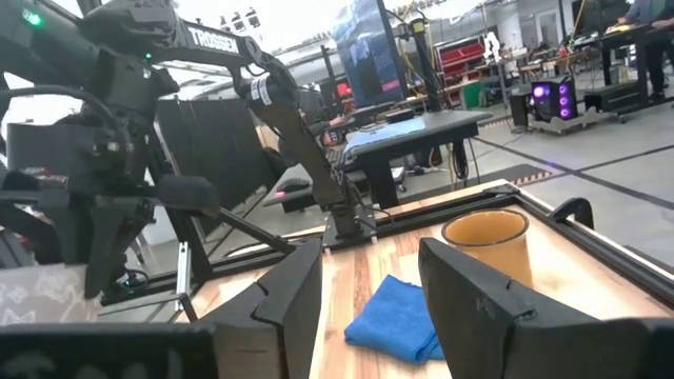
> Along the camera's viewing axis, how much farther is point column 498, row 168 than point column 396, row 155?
My estimate is 259 centimetres.
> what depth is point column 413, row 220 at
Close to 78 centimetres.
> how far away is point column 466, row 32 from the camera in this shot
Estimated at 522 centimetres.
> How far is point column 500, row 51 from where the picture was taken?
Point column 500, row 51 sits about 524 centimetres away.
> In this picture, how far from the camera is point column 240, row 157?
Its depth is about 447 centimetres.
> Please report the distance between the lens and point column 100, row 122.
Point column 100, row 122 sits about 27 centimetres away.
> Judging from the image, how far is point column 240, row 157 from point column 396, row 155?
Estimated: 368 centimetres.
